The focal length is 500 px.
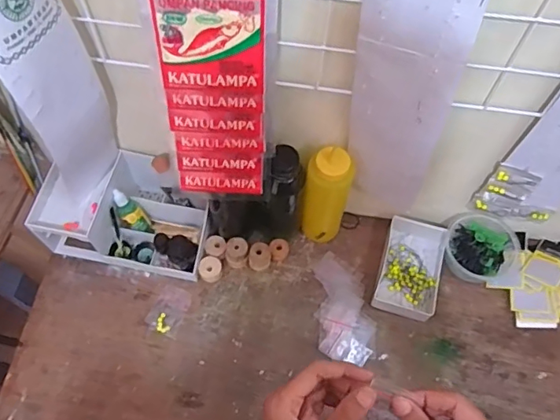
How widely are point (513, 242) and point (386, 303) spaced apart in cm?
20.0

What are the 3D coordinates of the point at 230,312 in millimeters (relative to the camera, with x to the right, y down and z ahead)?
(-71, 148, 719)

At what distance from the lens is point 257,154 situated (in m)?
0.581

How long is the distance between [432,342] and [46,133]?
559 millimetres

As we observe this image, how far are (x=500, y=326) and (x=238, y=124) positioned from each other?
471mm

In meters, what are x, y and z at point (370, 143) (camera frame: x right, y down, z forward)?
(0.107, -0.079, 0.610)

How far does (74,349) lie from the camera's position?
688 mm

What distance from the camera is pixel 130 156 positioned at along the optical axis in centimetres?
75.2

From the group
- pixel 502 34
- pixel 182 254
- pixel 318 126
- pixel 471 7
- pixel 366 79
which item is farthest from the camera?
pixel 182 254

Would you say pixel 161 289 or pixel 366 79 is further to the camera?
pixel 161 289

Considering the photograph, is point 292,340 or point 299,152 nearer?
point 299,152

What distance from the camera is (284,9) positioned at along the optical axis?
0.479 metres

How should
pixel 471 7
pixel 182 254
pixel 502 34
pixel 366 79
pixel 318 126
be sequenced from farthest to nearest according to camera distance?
pixel 182 254, pixel 318 126, pixel 366 79, pixel 502 34, pixel 471 7

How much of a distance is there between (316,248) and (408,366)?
21.2 cm

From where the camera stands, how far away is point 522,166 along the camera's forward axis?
598 mm

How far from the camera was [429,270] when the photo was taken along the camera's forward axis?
748mm

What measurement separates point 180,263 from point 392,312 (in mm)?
308

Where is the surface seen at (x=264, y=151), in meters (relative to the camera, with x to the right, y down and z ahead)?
(-0.018, -0.066, 0.577)

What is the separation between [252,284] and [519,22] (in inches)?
18.51

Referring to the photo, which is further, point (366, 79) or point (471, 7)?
point (366, 79)

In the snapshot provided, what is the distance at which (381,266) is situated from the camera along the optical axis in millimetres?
745

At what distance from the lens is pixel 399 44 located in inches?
18.01

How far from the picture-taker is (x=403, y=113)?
0.534m
